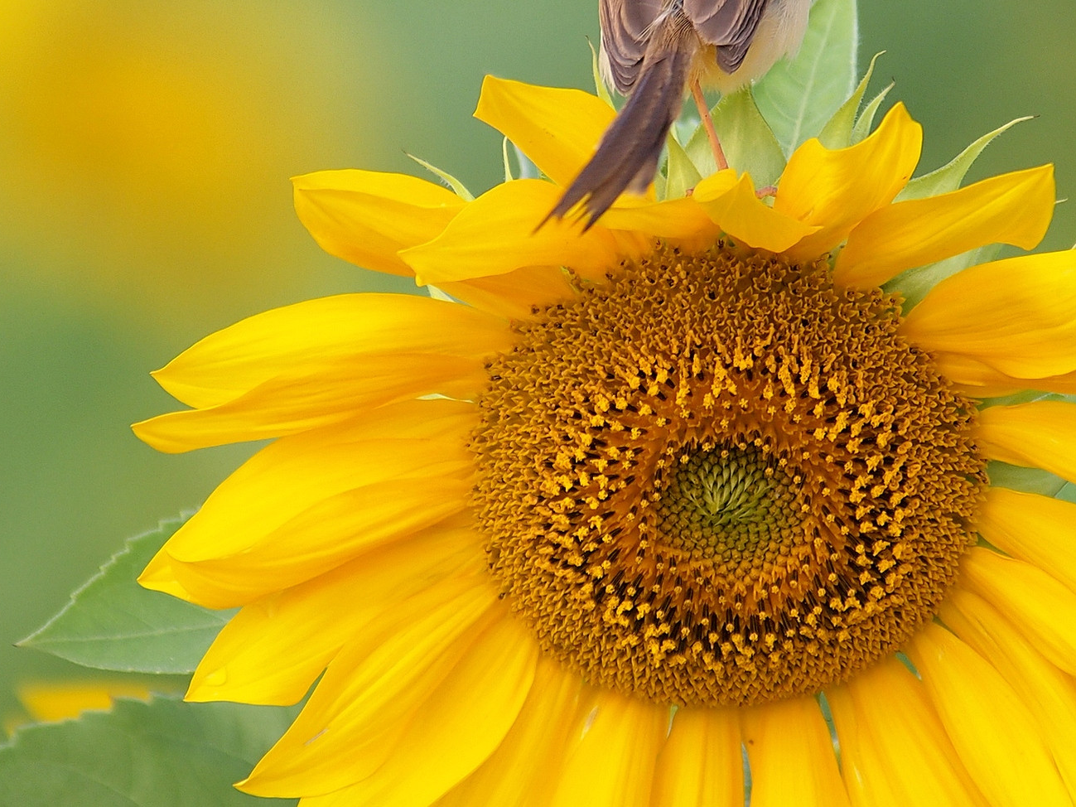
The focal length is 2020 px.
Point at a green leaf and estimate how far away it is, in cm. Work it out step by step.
Location: (130, 619)
Opposite edges: (21, 643), (229, 614)
Span in the image = √((229 − 21)² + (643 − 614)²) = 210 px
Real span ≈ 2.8 cm
Depth = focal length × real span ÷ span in the image = 2020 × 2.8 ÷ 210 = 26.9 cm
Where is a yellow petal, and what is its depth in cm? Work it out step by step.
Location: (326, 368)
Opposite edges: (133, 429), (506, 324)
Span in the image = √((506 − 133)² + (429 − 324)²) = 387 px
Real span ≈ 5.1 cm
Depth = focal length × real span ÷ span in the image = 2020 × 5.1 ÷ 387 = 26.6 cm
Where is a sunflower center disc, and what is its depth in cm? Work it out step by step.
Location: (724, 476)
Opposite edges: (480, 456), (978, 497)
Span in the image = √((978 − 480)² + (497 − 456)²) = 500 px
Real span ≈ 6.7 cm
Depth = focal length × real span ÷ span in the image = 2020 × 6.7 ÷ 500 = 27.1 cm
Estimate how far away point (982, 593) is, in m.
0.266
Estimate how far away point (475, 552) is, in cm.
28.1
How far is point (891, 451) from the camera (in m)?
0.265
